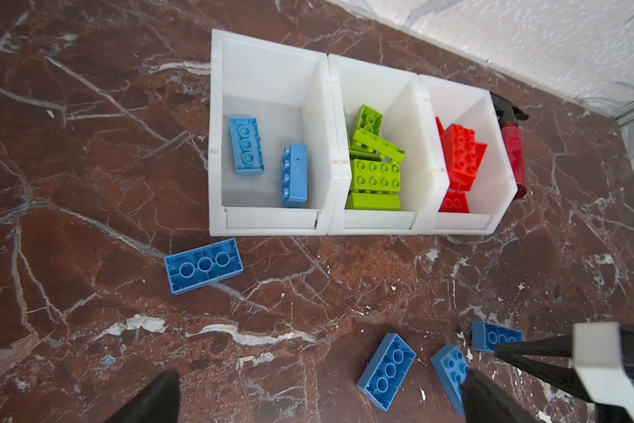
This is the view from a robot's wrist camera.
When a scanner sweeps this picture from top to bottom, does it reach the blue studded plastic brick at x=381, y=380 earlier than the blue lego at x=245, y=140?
No.

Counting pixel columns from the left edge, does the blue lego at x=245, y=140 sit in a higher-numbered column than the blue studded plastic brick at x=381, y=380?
No.

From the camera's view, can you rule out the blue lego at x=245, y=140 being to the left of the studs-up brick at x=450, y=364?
No.

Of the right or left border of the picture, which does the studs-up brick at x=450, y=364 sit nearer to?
Right.

